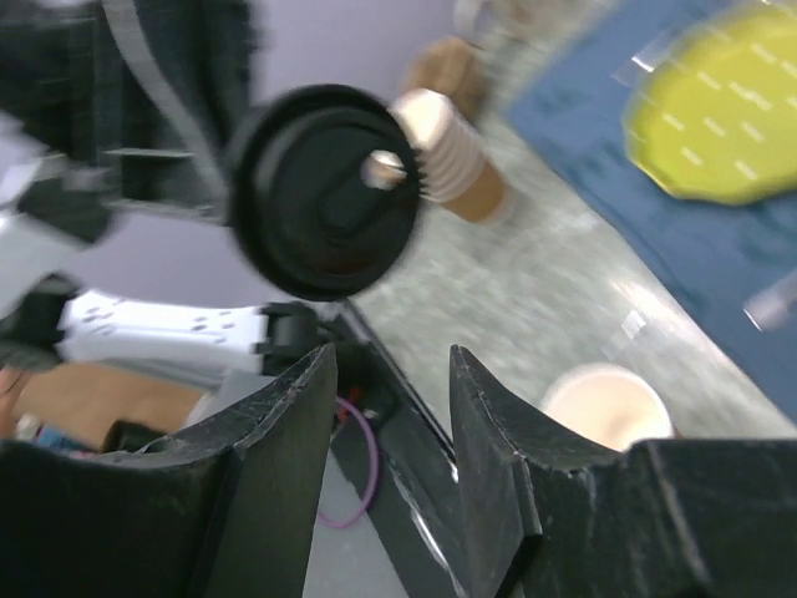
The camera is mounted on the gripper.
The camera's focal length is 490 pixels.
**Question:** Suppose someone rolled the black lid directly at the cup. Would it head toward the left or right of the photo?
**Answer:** right

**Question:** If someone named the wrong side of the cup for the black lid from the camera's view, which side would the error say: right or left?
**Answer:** right

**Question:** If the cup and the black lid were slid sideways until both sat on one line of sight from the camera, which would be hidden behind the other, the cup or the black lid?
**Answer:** the cup

